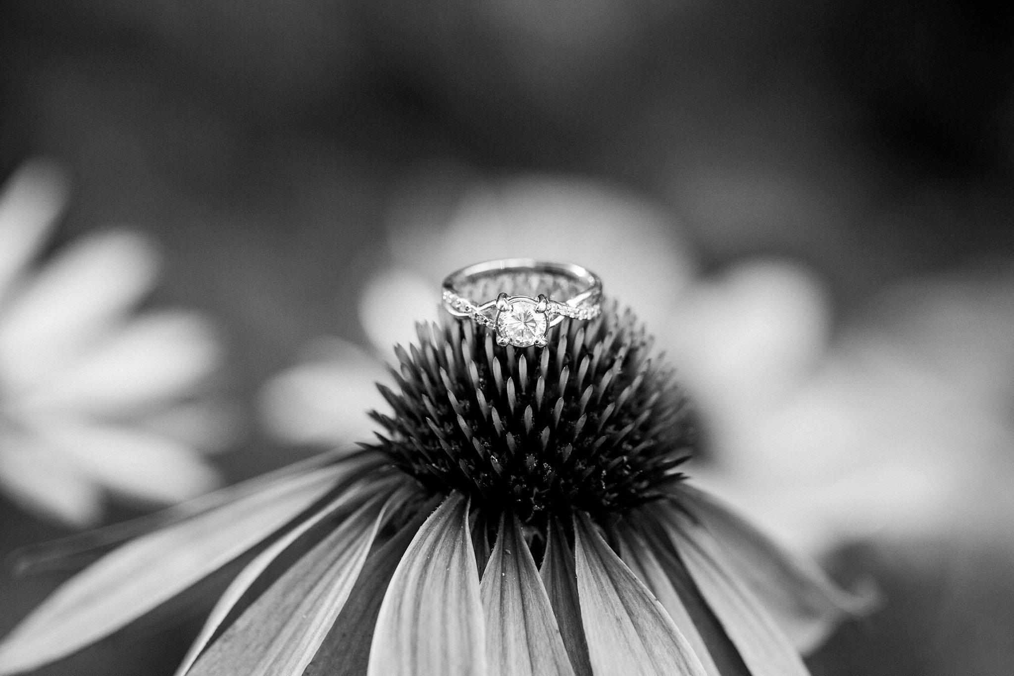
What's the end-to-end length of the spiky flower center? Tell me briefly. 3.8 cm or so.
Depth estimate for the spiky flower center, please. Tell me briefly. Maybe 15.6 cm.
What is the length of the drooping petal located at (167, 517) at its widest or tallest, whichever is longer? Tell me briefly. It's about 4.6 cm long.
